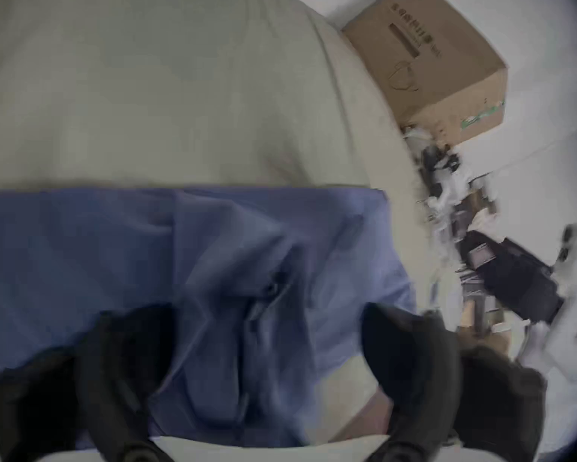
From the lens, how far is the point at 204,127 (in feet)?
0.46

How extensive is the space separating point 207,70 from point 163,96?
6.0 centimetres

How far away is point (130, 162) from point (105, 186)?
2.1cm

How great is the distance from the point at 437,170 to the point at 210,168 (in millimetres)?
776

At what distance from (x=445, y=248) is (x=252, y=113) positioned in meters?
0.73

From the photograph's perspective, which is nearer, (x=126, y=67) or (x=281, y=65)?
(x=126, y=67)

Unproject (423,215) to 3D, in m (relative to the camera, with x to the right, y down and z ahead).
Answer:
(0.395, -0.036, 0.549)

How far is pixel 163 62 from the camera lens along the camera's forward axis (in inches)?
4.75

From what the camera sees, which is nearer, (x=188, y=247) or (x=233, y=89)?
(x=188, y=247)

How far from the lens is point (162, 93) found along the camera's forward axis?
0.12m

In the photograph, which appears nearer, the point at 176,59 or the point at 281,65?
the point at 176,59

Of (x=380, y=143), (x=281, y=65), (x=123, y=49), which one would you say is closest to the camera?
(x=123, y=49)

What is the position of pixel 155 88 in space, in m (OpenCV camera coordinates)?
(-0.099, -0.107, 0.115)

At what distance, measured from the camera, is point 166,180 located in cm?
11.6

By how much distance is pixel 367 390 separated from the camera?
0.21 metres

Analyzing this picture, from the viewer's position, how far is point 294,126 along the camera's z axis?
214mm

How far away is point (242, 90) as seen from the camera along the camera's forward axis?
174 mm

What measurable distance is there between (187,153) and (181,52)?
115 mm

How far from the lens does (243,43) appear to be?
191mm

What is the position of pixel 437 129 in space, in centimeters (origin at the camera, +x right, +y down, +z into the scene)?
(60.6, -38.4, 65.5)

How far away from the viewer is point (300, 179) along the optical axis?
202 mm

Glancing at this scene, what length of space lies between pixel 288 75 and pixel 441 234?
25.92 inches

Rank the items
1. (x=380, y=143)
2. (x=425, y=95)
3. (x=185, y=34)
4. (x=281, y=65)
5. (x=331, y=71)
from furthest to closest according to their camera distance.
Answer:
(x=425, y=95), (x=380, y=143), (x=331, y=71), (x=281, y=65), (x=185, y=34)
